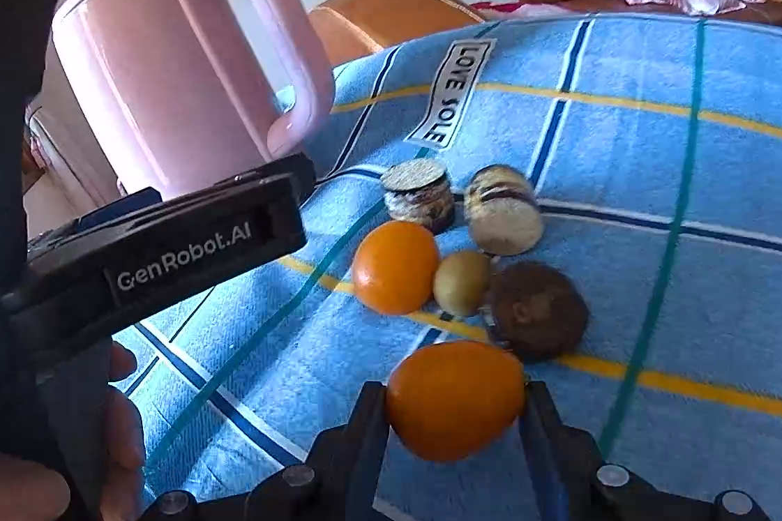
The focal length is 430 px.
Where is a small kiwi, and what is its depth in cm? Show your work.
Pixel: (463, 275)
Endpoints: (450, 313), (471, 250)
Span in the image = √((471 − 450)² + (313 − 250)²) = 66 px
Real span ≈ 2.6 cm
Depth = focal length × real span / span in the image = 430 × 2.6 / 66 = 16.9 cm
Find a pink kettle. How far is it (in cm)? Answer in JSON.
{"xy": [172, 90], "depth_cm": 19.7}
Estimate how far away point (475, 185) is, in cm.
18.9
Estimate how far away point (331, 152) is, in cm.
31.5
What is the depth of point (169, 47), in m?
0.18
